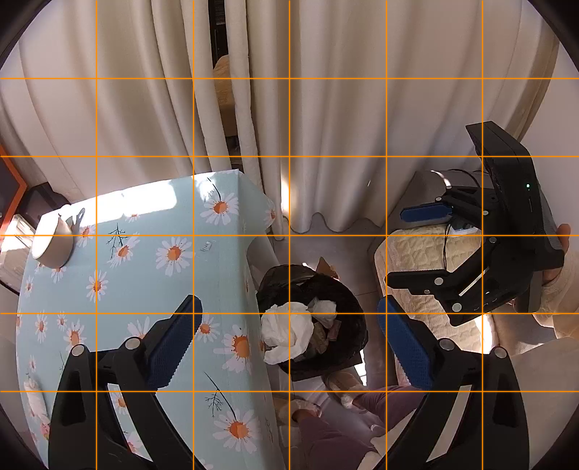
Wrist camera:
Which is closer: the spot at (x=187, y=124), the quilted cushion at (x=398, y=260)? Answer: spot at (x=187, y=124)
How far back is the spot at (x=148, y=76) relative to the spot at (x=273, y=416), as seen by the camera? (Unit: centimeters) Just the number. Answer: 8.4
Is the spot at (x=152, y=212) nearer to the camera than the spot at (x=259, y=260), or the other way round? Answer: spot at (x=152, y=212)
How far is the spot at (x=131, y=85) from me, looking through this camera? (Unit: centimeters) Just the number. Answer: 40.7
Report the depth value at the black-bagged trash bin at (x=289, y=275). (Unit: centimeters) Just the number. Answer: 56.8
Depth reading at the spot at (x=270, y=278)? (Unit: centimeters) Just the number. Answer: 56.4
